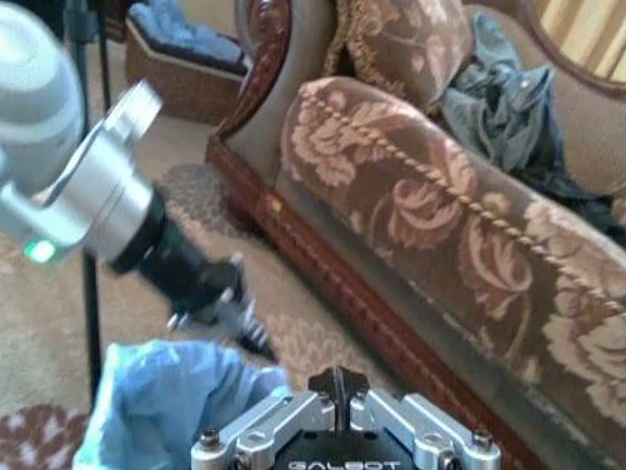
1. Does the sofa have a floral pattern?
Yes, the sofa has a floral pattern.
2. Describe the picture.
A gripper's jaws are in the foreground, with another robot arm on the left, light blue crumpled material below it, and an ornate floral sofa with clothing on it to the right.
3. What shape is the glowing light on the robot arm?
The glowing light is roughly round.
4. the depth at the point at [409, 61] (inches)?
39.7 inches.
